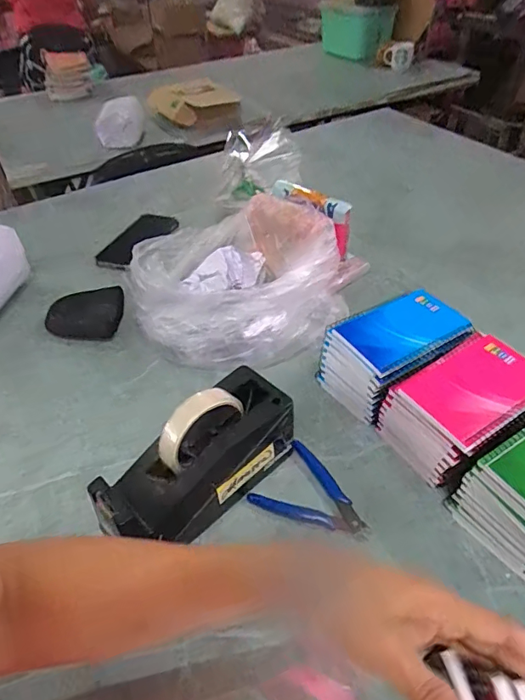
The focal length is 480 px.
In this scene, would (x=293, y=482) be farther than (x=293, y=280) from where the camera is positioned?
No

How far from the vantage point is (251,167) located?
1012 mm

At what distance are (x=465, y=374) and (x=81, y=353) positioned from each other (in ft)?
1.692

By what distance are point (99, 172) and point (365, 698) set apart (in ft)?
5.042

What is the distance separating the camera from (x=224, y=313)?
1.939 ft

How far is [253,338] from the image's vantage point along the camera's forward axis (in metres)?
0.593

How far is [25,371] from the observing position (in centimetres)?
68.9

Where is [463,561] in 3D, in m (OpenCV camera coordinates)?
(0.186, 0.196, 0.444)

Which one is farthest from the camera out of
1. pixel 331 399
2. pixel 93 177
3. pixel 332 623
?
pixel 93 177

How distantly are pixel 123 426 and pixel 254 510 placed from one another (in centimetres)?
19.9

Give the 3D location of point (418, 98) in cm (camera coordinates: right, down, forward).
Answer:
(73.4, -118.2, 226.2)

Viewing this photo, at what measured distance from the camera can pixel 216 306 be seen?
59.0 centimetres

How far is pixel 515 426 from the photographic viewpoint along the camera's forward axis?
0.436 m

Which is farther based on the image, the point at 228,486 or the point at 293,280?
the point at 293,280

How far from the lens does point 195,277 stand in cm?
66.6

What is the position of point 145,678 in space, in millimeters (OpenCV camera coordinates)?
(-95, 267, 390)

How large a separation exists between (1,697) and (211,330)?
399 mm

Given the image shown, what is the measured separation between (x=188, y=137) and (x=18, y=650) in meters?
1.871

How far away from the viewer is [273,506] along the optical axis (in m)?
0.488

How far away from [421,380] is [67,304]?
0.555 m

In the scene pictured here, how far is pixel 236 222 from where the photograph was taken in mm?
765

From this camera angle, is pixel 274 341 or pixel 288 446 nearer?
pixel 288 446

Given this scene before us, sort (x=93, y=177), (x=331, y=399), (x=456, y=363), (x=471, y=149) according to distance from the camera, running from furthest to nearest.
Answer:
(x=93, y=177)
(x=471, y=149)
(x=331, y=399)
(x=456, y=363)
